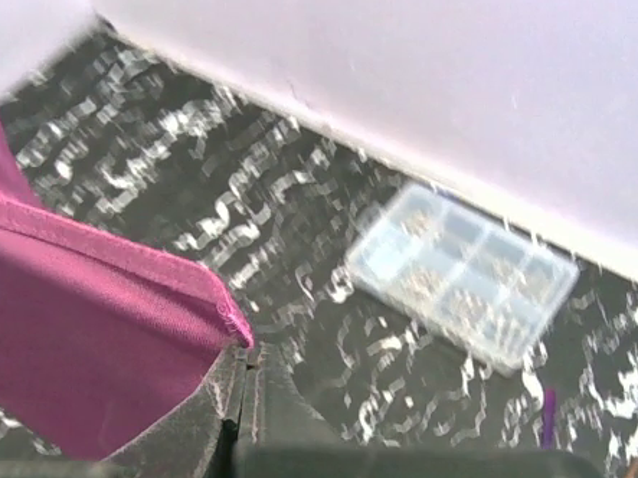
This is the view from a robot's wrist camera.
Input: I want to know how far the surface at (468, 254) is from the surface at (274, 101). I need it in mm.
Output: About 345 mm, straight-line.
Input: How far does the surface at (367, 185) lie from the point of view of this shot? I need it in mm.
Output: Depth: 768 mm.
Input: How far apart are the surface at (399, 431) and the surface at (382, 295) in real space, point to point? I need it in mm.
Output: The distance is about 144 mm.
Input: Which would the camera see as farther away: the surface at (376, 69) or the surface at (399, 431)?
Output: I think the surface at (376, 69).
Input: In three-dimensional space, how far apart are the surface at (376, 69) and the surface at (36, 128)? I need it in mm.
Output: Best guess: 458 mm.
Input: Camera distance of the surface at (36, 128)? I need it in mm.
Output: Close to 831 mm.
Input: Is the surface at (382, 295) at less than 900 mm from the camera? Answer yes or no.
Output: Yes.
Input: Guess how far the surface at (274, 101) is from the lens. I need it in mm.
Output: The camera is 851 mm from the surface at (274, 101).
